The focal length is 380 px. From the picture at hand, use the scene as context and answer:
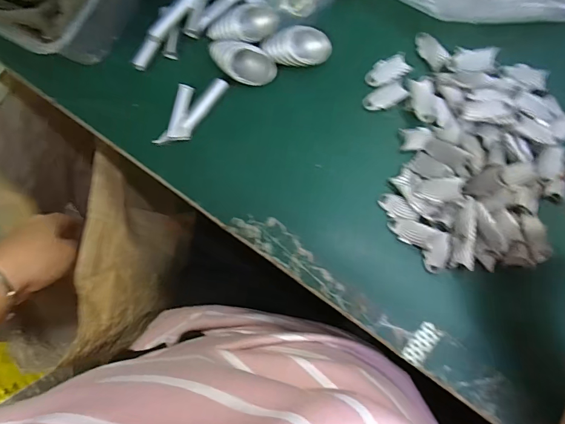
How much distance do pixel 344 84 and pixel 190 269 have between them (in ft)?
0.91

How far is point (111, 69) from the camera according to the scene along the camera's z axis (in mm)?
301

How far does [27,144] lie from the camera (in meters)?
0.51

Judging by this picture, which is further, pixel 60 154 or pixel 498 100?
pixel 60 154

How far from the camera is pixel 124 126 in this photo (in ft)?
1.03

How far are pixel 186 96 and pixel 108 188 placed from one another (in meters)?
0.16

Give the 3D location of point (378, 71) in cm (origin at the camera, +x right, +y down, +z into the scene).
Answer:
(6.9, -10.1, 27.7)

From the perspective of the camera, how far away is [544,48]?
0.29 metres

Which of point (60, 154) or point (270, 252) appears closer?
point (270, 252)

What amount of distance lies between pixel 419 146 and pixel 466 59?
0.223 feet

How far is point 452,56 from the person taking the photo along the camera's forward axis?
27.0cm

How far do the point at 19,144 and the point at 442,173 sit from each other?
51.7cm

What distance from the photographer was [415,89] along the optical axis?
0.27 metres

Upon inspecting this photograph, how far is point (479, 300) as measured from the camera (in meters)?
0.26

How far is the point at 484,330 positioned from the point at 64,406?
0.800 feet

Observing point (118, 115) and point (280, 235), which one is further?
point (118, 115)

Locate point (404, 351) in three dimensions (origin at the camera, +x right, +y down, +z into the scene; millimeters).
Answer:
(80, 92, 254)

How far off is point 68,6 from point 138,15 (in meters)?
0.07

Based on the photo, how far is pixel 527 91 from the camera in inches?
10.43

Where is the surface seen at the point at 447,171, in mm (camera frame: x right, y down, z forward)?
(107, -26, 251)

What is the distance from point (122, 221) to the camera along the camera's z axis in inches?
15.91

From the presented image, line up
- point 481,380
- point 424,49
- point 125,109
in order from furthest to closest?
point 125,109 > point 424,49 > point 481,380

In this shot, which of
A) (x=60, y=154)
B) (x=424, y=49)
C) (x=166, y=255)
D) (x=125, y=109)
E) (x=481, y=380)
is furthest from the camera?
(x=60, y=154)
